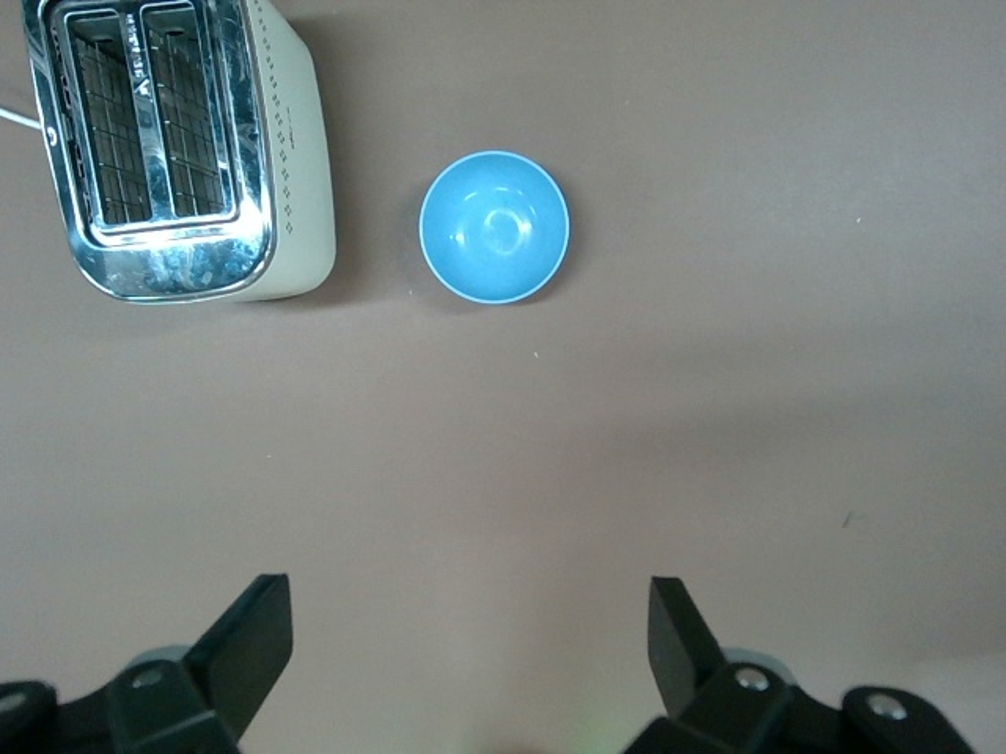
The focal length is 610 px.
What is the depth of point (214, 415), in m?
0.63
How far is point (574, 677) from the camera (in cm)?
67.1
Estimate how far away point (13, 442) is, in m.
0.64
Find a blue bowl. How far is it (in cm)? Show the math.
Location: (494, 219)
Opposite edges: (441, 174), (546, 280)
Apparent span = sqrt((546 - 441)^2 + (280 - 174)^2) = 149 px
Physical span ≈ 13.5 cm
Distance = focal length * physical span / apparent span = 610 * 13.5 / 149 = 55.3 cm
